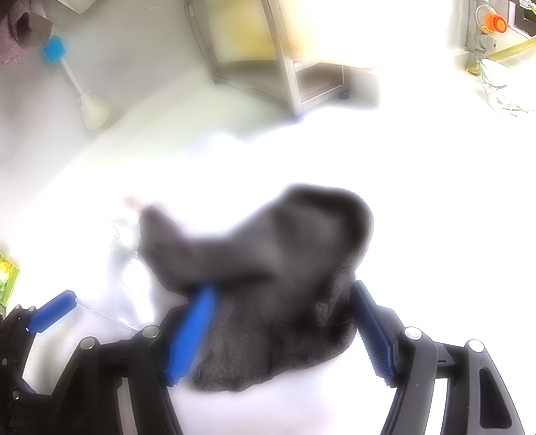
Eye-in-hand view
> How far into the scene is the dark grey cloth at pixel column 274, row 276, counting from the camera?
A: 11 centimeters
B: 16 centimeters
A
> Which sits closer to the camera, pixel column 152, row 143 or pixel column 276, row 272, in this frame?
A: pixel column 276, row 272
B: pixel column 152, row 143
A
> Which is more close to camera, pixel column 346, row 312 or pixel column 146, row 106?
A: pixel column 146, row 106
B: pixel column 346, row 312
B
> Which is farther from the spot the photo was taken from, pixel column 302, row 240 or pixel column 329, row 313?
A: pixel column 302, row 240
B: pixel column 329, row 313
A
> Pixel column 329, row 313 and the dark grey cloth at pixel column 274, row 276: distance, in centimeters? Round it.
3 centimeters
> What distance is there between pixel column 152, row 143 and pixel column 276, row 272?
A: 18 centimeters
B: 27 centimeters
B
